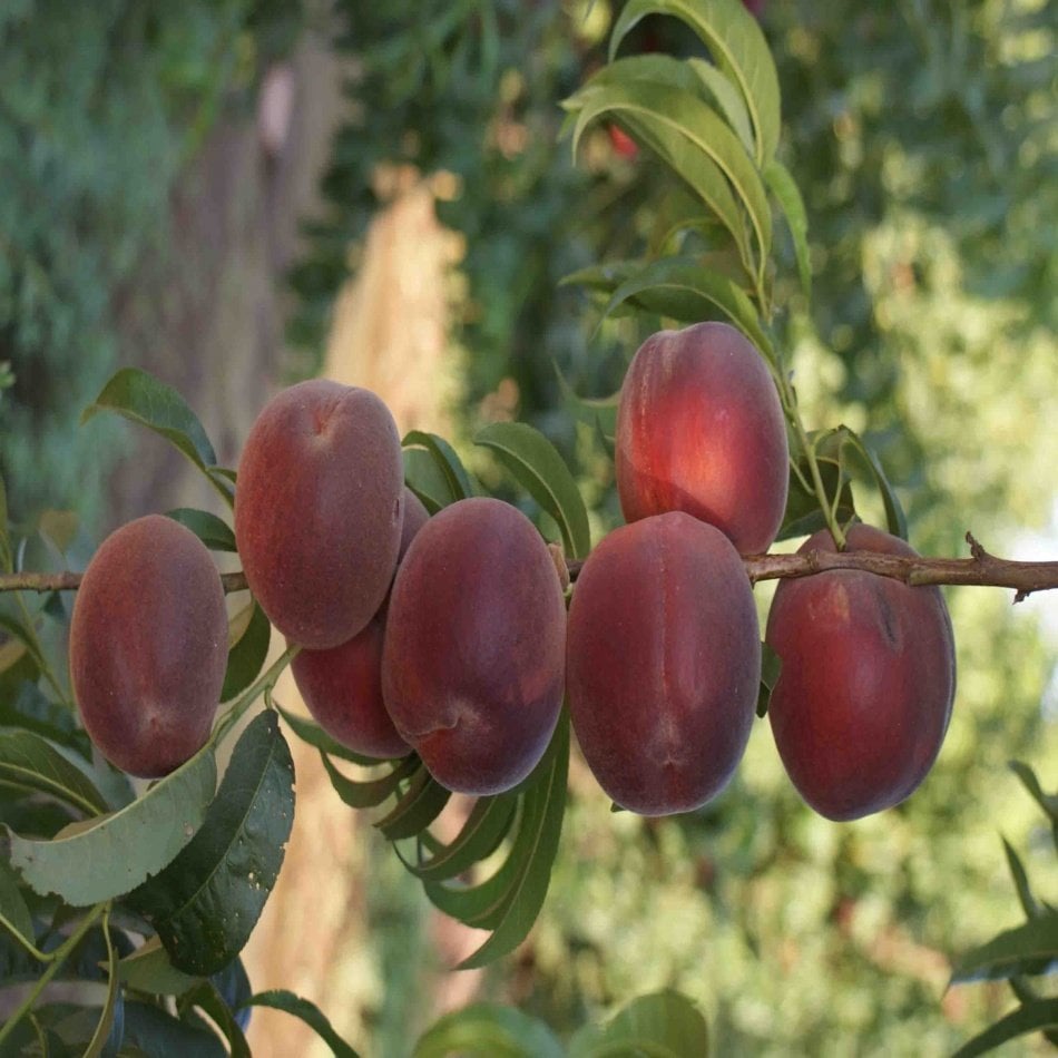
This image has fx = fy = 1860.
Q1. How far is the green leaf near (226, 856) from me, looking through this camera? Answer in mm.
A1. That's 525 mm.

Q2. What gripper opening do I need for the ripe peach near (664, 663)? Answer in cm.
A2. About 5.4 cm.

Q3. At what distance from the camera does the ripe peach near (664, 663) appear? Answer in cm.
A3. It's roughly 51.5 cm from the lens.

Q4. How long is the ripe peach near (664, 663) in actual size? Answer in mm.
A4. Approximately 84 mm.

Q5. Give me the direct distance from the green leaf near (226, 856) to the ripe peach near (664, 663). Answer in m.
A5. Looks like 0.135 m.

